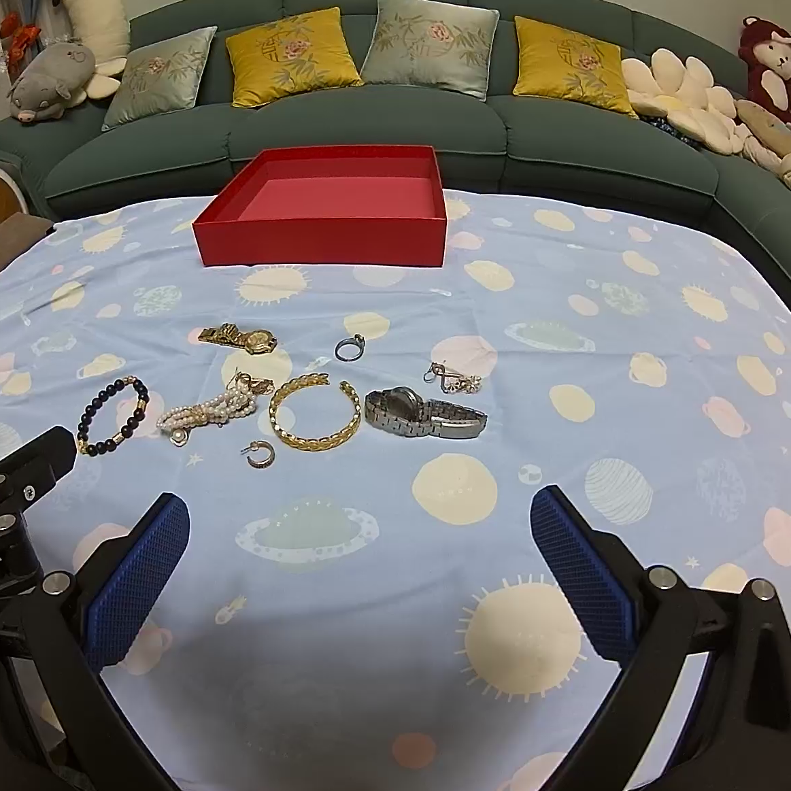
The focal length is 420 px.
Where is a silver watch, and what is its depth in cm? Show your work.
Location: (398, 411)
Opposite edges: (365, 399), (477, 435)
Size in the image = √((477 - 365)² + (435 - 399)²) = 118 px
Real size ≈ 7.3 cm
Depth = focal length · real size / size in the image = 420 · 7.3 / 118 = 26.0 cm
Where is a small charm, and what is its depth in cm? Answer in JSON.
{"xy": [255, 341], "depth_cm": 31.2}
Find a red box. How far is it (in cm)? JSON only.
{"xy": [368, 205], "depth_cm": 47.4}
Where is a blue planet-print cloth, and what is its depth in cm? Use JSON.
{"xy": [361, 632], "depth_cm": 17.0}
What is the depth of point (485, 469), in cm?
22.9
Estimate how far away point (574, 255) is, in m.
0.385
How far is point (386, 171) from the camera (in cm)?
53.0
